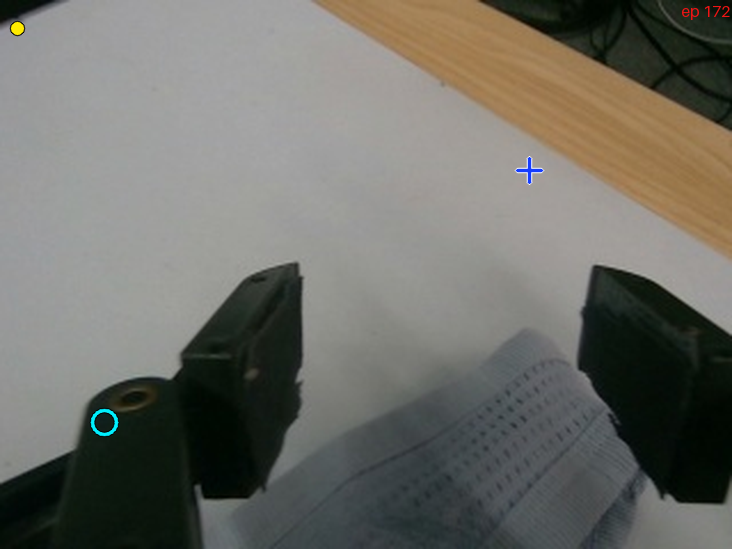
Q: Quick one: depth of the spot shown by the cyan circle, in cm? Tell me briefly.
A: About 6.3 centimetres from the camera.
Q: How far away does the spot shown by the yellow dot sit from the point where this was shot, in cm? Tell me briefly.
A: About 27.6 centimetres from the camera.
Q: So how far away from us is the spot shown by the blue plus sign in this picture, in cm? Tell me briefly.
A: 20.8 centimetres or so.
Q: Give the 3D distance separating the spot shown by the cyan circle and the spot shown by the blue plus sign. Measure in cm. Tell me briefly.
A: The distance is about 18.8 centimetres.
